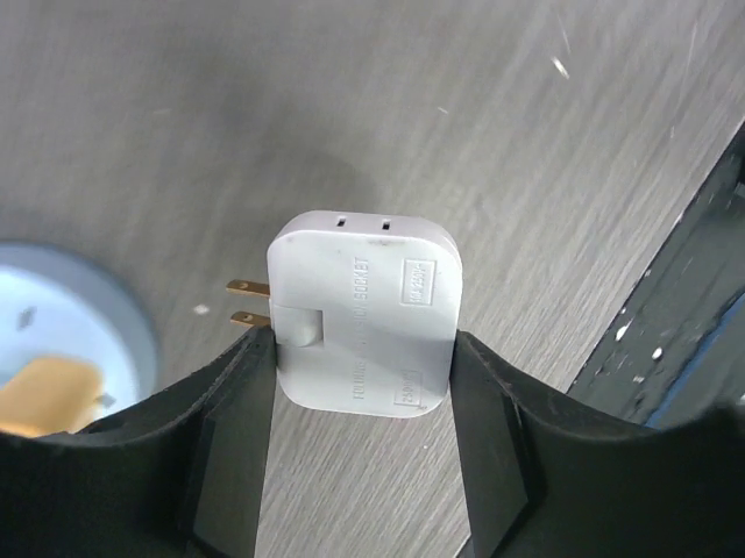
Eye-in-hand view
What would you say the width of the white two-prong adapter at x=366, y=287 is? Give it in millimetres. 54 millimeters
How far into the scene is the white two-prong adapter at x=366, y=287, counting from the camera? Give it in millimetres. 126 millimeters
